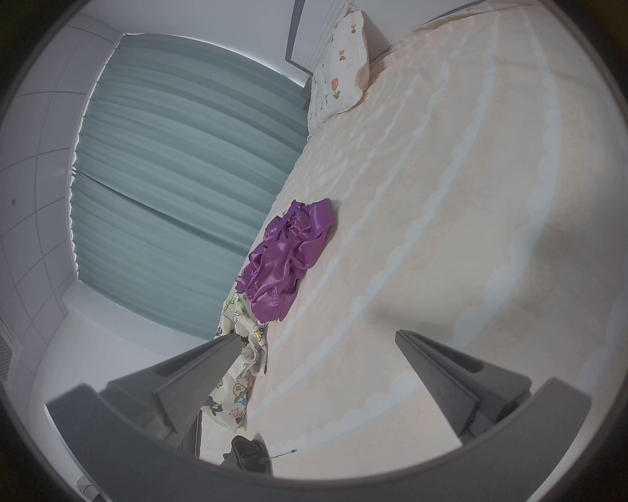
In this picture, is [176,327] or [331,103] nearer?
[331,103]

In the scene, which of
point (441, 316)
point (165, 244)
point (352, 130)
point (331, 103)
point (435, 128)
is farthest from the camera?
point (165, 244)

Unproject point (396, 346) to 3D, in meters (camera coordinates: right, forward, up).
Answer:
(0.060, 0.105, -0.069)

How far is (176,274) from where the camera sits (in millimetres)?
1580

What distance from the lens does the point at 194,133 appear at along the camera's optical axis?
3.424 ft

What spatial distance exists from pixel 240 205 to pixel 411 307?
1.583m

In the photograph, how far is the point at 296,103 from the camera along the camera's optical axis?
44.89 inches

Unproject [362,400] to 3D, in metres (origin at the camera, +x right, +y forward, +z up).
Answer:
(0.038, 0.103, -0.117)

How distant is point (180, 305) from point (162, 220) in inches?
44.67

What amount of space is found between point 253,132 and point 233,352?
157.7 cm

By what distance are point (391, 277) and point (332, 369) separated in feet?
0.342

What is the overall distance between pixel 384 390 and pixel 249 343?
0.302 m

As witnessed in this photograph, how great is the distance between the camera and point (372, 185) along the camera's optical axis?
0.208m

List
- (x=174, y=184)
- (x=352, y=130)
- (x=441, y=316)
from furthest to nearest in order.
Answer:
(x=174, y=184) > (x=352, y=130) > (x=441, y=316)

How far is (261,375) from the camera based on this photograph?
258 millimetres

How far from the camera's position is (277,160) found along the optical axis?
1.338 metres

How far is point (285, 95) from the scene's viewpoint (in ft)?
3.573

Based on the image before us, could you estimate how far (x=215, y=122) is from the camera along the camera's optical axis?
1052 mm

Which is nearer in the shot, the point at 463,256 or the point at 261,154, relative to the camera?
the point at 463,256

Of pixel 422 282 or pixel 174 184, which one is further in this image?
pixel 174 184

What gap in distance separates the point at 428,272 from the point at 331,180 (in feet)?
0.960

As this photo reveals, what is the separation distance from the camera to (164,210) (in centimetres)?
125.8

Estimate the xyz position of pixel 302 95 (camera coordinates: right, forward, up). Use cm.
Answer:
(-9.5, 109.9, 129.6)
